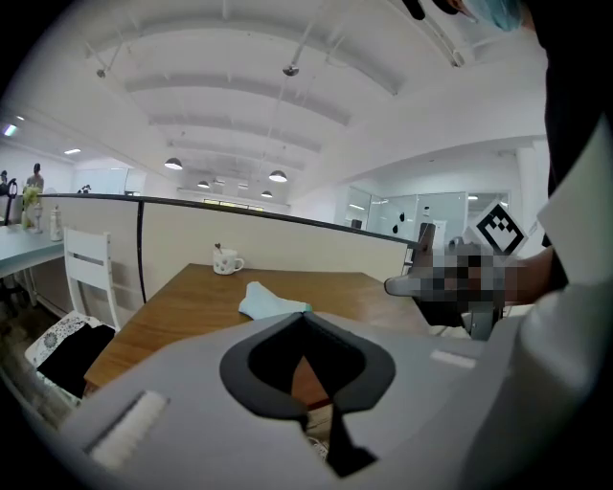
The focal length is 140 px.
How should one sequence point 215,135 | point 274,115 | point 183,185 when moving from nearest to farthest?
point 274,115 → point 215,135 → point 183,185

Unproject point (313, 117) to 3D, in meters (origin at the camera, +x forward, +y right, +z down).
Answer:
(2.883, 0.233, -3.063)

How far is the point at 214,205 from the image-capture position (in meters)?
0.578

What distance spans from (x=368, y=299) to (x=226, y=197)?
5.942 m

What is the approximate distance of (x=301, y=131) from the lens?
132.55 inches

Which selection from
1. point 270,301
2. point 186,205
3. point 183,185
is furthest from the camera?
point 183,185

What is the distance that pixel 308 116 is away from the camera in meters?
2.855

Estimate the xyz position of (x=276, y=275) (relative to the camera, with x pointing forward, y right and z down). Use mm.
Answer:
(644, -127, 151)

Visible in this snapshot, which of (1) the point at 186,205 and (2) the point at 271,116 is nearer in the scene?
(1) the point at 186,205

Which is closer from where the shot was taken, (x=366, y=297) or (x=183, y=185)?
(x=366, y=297)

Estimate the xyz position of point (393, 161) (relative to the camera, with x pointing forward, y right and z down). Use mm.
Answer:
(1966, 1456, -1327)

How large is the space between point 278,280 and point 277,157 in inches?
198.33

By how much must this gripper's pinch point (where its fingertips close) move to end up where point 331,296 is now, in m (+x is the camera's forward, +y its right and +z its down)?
(0.413, 0.097, 0.152)

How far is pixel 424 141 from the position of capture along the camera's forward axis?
1392mm

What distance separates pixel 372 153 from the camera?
2.414m

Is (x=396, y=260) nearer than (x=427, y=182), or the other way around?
(x=396, y=260)

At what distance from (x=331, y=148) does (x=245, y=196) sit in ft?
11.856

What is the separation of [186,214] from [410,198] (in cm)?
496.1

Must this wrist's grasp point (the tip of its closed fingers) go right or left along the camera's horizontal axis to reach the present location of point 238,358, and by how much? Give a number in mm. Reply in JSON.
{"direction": "left", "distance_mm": 34}

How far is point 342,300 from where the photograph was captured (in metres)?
0.496

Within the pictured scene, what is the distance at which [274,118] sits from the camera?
2.912 m

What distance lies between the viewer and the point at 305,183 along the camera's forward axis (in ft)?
16.341

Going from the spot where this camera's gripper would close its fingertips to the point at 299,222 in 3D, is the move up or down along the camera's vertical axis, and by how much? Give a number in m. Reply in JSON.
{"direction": "up", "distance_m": 0.153}

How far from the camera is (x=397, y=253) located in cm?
107.0

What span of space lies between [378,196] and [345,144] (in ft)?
7.410

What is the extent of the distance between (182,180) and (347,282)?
23.062 feet

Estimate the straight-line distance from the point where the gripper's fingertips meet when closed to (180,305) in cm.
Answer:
38.2
